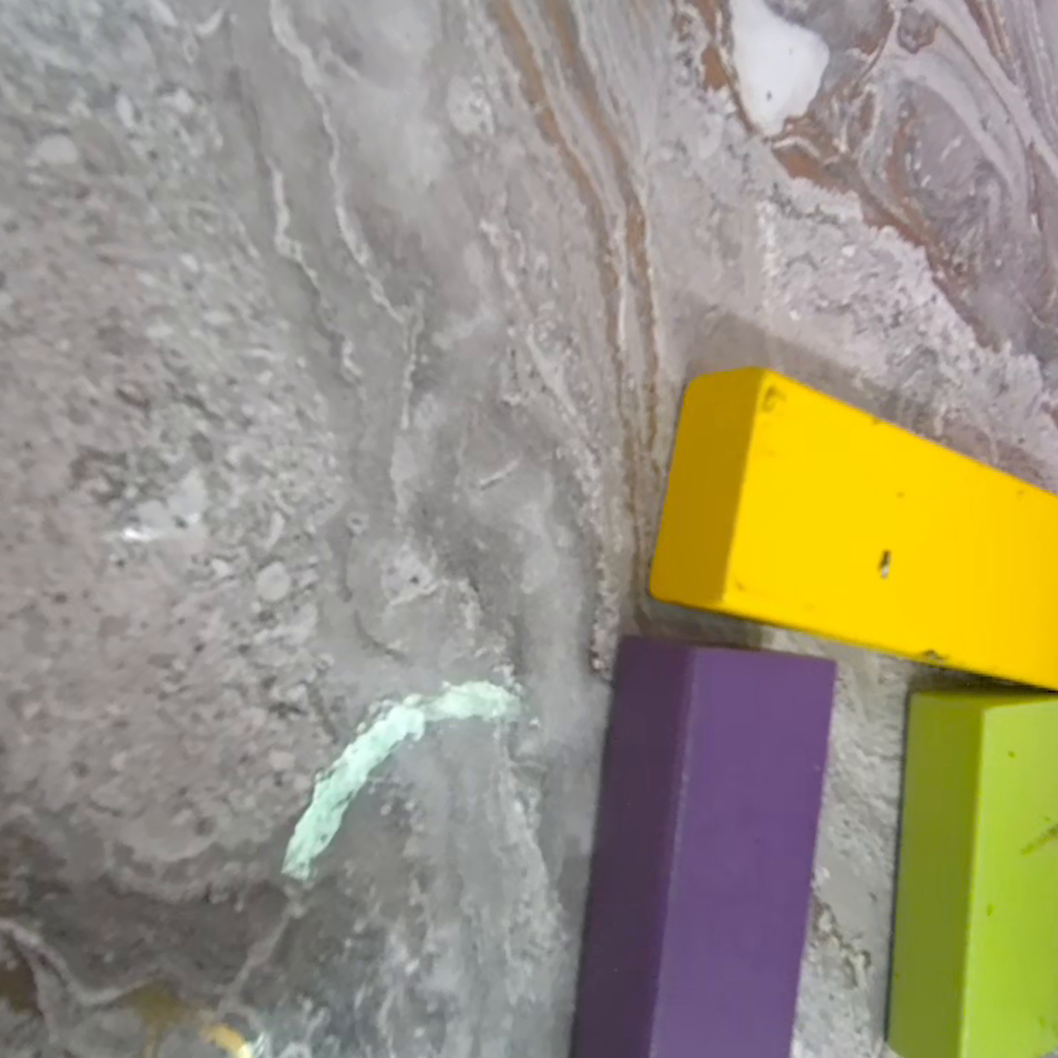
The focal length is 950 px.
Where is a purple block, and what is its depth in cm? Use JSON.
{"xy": [719, 716], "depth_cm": 12.3}
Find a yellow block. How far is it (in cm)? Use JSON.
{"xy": [832, 529], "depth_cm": 13.0}
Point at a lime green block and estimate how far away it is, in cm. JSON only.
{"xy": [992, 746], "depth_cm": 15.4}
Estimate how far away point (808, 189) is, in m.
0.144
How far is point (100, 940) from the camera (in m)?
0.101
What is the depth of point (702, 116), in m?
0.132
